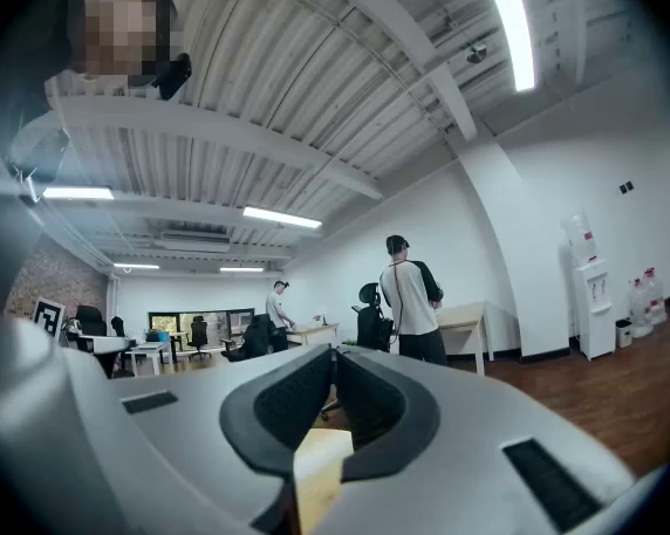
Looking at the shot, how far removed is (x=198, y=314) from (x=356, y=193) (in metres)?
5.61

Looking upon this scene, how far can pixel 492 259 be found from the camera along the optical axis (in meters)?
1.68

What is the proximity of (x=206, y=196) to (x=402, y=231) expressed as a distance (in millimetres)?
3101

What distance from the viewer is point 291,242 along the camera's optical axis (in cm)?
482.8

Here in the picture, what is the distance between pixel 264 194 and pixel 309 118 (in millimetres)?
1480

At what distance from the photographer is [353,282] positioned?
336.3 centimetres

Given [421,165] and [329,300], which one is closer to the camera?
[421,165]

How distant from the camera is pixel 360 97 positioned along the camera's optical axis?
133.3 cm

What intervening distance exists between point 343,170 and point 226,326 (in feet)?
18.75

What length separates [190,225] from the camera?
9.539ft

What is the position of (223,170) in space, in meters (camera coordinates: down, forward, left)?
(-1.271, 1.909, 1.478)

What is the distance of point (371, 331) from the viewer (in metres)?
1.31

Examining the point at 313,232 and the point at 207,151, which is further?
the point at 313,232

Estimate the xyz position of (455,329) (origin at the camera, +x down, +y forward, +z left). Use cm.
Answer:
(49.3, 120.6, -93.3)

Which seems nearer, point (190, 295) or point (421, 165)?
point (421, 165)

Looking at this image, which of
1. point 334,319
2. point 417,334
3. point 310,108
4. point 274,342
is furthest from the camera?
point 334,319

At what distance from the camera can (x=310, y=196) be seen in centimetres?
291.4

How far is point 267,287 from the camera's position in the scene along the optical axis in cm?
569.1

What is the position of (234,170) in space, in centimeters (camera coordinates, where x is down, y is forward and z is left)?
(-128.3, 197.1, 133.3)

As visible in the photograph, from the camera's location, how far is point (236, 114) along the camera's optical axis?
4.088 ft

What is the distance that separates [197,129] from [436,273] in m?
3.12

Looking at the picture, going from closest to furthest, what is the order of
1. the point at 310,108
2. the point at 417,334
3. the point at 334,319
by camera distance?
1. the point at 417,334
2. the point at 310,108
3. the point at 334,319

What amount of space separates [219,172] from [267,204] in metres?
1.03
